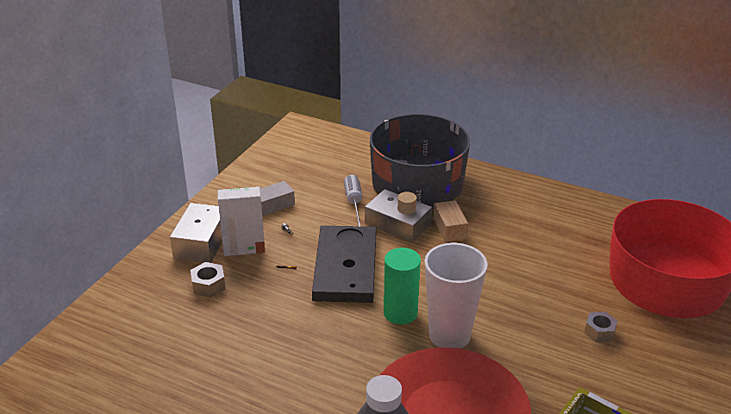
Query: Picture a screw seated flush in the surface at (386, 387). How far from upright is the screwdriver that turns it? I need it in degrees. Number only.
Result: 0
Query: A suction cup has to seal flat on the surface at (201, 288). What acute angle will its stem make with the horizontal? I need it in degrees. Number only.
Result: 1
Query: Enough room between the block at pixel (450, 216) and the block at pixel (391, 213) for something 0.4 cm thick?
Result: Yep
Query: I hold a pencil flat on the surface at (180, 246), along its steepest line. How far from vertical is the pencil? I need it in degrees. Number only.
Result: 0
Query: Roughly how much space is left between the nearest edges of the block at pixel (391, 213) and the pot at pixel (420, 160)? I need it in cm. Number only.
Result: 0.8
